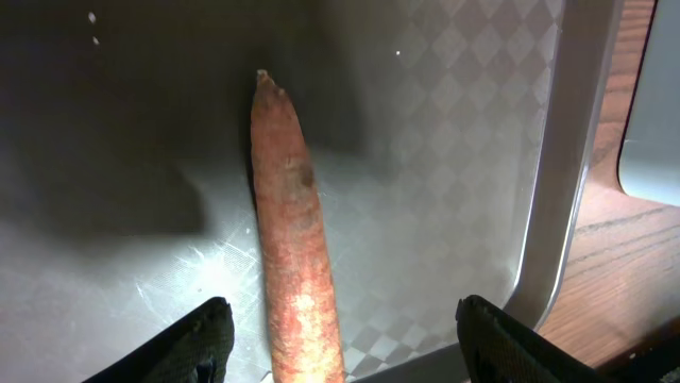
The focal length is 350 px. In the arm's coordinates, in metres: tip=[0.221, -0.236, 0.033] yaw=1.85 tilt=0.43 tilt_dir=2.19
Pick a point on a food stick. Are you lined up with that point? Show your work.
Food stick: at (292, 234)
Going straight down, the gripper lands at: (316, 279)
Offset right in the picture ≈ -0.007 m
Offset up in the picture ≈ 0.016 m
Picture right, in the arm's axes = (cos(yaw), sin(yaw)) = (cos(1.85), sin(1.85)) = (-0.276, 0.961)
Picture up, in the arm's axes = (-sin(yaw), cos(yaw)) = (-0.961, -0.276)
Move = offset right × picture right + offset up × picture up = -0.007 × (-0.276, 0.961) + 0.016 × (-0.961, -0.276) = (-0.013, -0.011) m
Target = tip + move = (0.221, -0.236) + (-0.013, -0.011) = (0.208, -0.247) m
Distance to move = √((-0.013)² + (-0.011)²) = 0.017 m
Lined up (within 0.02 m)? 0.017 < 0.02, so yes
